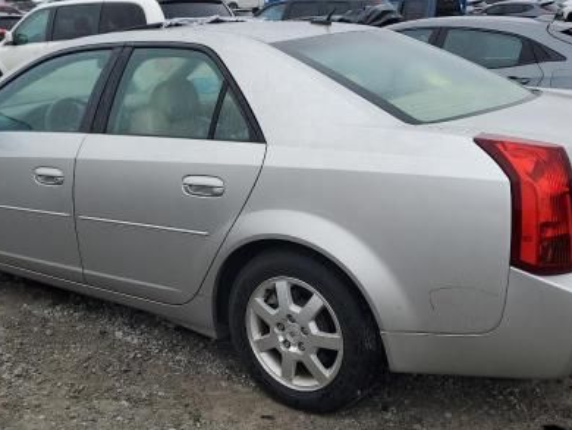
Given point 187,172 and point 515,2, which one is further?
point 515,2

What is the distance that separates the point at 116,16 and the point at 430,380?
8526mm

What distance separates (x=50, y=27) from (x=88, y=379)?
916cm

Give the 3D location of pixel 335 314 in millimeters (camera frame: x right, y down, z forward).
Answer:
(186, 380, 3137)

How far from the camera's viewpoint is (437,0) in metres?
19.6

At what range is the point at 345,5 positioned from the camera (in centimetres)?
1810

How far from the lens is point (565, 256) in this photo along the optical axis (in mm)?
2795

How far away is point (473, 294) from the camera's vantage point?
2.85 metres

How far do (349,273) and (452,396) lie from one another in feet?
2.94

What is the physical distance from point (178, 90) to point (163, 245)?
71cm

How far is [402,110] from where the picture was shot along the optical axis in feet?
10.6

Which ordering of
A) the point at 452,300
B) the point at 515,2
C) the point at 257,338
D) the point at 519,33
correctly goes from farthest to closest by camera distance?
the point at 515,2 > the point at 519,33 > the point at 257,338 > the point at 452,300

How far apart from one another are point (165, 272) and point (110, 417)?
26.5 inches

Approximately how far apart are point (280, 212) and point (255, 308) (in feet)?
1.51

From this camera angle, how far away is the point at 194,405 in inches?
138

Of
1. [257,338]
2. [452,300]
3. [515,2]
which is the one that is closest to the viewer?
[452,300]

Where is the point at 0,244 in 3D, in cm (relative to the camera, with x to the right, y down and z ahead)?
(-155, 16, 443)

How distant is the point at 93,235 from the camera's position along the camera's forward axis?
3899mm

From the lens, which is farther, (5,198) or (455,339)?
(5,198)

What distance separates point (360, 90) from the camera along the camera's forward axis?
3.31 m

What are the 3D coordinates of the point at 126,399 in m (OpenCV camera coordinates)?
(-0.70, 0.81, 3.57)

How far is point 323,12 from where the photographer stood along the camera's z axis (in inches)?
651

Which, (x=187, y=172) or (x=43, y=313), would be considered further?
(x=43, y=313)
